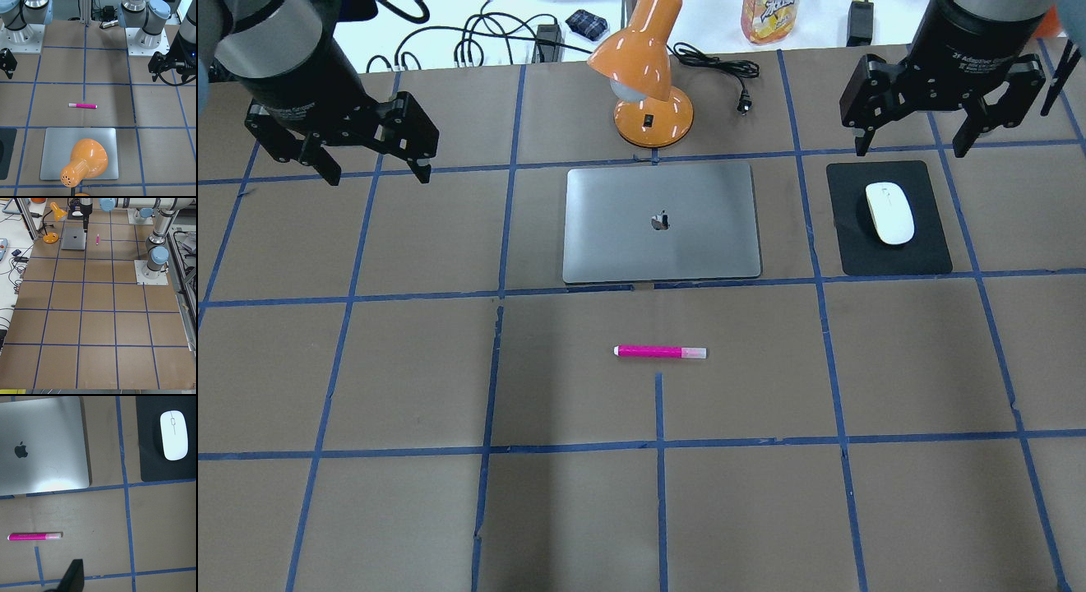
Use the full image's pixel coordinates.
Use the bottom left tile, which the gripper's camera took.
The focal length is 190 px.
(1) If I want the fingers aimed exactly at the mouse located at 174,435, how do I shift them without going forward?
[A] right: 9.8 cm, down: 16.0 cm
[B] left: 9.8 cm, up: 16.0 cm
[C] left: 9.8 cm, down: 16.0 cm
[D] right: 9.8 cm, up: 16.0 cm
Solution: D
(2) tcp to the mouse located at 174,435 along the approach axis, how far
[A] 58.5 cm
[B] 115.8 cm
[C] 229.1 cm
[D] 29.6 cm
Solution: D
